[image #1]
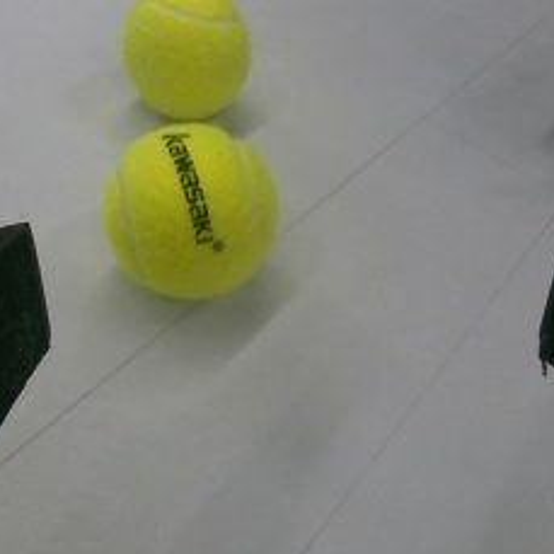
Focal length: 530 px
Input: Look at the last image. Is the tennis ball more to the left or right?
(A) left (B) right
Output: A
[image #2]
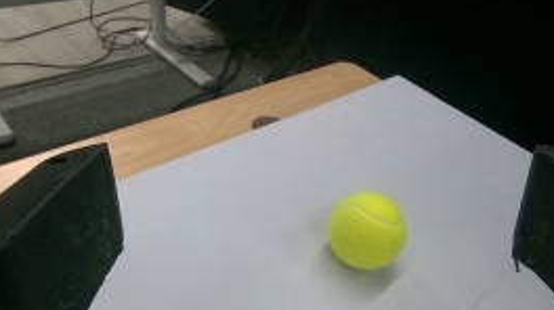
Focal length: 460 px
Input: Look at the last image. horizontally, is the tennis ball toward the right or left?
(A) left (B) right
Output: B
